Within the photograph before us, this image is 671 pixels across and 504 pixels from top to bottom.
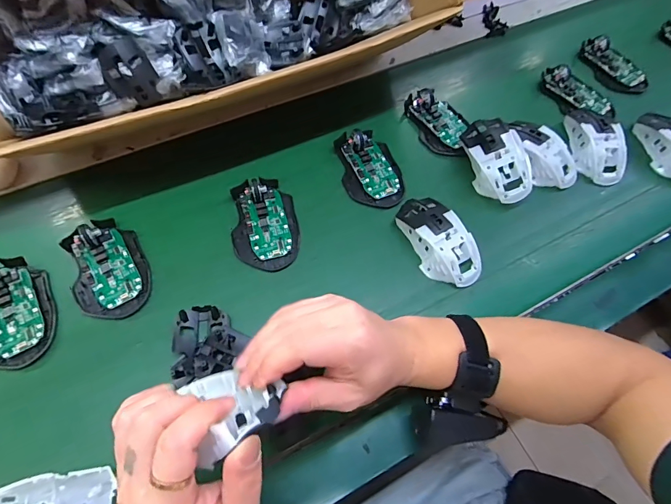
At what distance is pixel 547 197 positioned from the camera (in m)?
0.499

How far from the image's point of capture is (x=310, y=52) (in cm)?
48.1

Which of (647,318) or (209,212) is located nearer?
(209,212)

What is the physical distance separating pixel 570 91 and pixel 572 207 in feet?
0.631

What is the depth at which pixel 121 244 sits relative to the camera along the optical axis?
16.72 inches

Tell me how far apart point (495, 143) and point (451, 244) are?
14.2 centimetres

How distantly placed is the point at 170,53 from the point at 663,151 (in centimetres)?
61.7

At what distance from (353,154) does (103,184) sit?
0.465m

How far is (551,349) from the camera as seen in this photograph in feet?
1.073

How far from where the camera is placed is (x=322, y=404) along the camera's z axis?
0.272m

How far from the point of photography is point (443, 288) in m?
0.430

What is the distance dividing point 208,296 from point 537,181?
420 millimetres

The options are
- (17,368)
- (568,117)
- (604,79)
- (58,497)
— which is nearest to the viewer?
(58,497)

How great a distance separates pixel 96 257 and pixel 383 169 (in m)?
0.340

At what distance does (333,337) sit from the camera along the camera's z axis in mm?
262

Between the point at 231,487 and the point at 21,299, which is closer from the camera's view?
the point at 231,487

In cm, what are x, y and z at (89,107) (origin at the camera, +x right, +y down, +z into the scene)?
(-26.5, -15.5, 42.0)

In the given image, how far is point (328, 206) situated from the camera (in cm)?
46.9

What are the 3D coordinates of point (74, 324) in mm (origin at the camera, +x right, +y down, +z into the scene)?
(-259, 72, 386)

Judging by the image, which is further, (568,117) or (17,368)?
(568,117)

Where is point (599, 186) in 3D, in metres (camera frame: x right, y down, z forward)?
(0.339, -0.083, 0.499)

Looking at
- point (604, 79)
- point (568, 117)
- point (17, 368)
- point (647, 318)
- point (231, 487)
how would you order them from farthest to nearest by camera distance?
point (647, 318)
point (604, 79)
point (568, 117)
point (17, 368)
point (231, 487)

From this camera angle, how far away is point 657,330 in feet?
3.740
